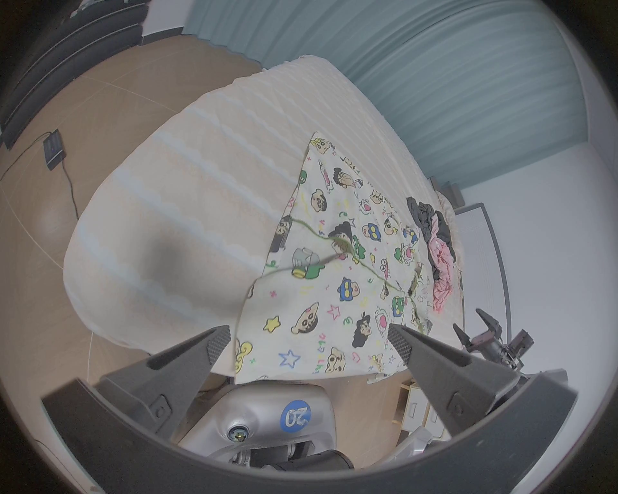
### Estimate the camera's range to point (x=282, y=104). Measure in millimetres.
307 millimetres

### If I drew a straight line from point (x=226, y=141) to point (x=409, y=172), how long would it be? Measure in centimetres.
97.0 centimetres

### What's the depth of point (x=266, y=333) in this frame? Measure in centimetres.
17.5 centimetres

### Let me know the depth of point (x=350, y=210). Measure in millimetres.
335 millimetres

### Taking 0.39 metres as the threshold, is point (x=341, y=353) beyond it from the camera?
No

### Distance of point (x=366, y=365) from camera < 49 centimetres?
Yes

